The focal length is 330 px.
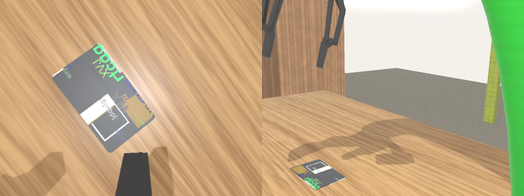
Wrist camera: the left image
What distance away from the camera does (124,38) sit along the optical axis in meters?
0.307

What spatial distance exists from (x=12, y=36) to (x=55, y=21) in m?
0.038

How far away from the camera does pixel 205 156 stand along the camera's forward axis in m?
0.314

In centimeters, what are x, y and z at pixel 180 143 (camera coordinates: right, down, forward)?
(4.6, 4.3, 31.1)

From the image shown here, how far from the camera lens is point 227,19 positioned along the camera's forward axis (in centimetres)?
32.6

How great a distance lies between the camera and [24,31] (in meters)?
0.292

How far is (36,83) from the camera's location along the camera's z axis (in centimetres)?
29.1

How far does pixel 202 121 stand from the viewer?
31.6 centimetres

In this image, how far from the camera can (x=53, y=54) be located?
0.968 ft

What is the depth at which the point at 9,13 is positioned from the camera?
0.953ft

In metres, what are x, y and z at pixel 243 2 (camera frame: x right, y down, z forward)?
(0.113, -0.096, 0.330)

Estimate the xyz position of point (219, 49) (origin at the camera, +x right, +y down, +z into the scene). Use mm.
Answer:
(87, -48, 323)

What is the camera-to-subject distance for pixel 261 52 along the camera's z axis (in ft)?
1.086
